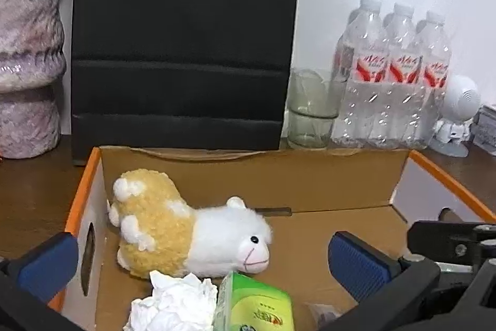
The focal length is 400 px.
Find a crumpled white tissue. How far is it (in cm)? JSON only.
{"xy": [172, 312], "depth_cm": 22.2}
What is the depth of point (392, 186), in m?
0.404
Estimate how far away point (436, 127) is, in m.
0.599
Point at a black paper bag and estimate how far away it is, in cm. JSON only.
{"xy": [184, 22], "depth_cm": 42.7}
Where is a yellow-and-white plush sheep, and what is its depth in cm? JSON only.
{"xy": [190, 235], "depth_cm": 27.9}
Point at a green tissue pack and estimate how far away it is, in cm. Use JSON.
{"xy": [255, 315], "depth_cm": 22.9}
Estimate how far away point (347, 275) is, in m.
0.123
